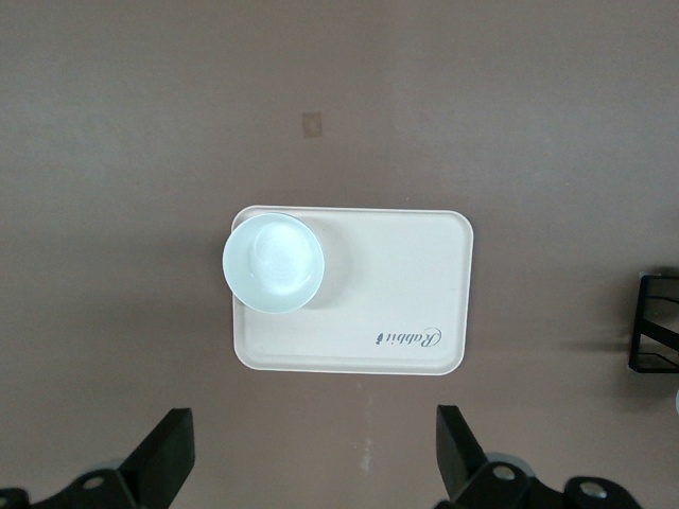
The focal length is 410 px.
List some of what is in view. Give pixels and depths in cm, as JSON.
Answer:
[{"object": "bowl", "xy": [275, 264], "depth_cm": 52.3}, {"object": "tray", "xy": [403, 276], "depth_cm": 54.1}]

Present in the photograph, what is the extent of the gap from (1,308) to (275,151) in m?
0.44

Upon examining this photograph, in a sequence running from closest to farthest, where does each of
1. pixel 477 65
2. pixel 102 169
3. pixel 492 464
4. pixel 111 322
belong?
pixel 492 464
pixel 477 65
pixel 102 169
pixel 111 322

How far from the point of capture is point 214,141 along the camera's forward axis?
517 millimetres

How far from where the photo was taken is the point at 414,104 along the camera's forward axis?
0.50m

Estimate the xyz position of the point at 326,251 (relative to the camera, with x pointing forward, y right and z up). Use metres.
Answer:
(0.538, -0.022, 0.009)

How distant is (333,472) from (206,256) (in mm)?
362

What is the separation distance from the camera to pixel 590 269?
53.6 centimetres

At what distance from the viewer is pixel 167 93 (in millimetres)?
507

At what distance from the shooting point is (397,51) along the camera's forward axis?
49.2cm

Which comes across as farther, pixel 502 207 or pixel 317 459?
pixel 317 459

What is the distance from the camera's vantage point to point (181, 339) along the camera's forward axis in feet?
1.86

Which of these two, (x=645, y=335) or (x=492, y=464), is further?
(x=645, y=335)

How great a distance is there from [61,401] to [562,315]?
0.71 metres

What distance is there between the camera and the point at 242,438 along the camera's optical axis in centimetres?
59.1

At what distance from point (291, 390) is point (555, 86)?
0.52 metres

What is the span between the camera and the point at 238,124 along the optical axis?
51.2 cm

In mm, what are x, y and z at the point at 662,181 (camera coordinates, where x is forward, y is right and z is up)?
(513, 403, 97)
